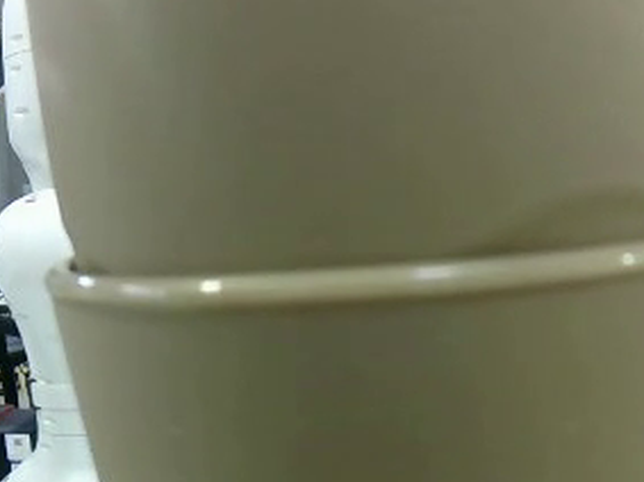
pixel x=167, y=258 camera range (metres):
0.065
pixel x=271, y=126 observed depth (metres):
0.061
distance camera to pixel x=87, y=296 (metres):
0.069
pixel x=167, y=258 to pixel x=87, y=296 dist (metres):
0.009
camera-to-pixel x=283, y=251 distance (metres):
0.062
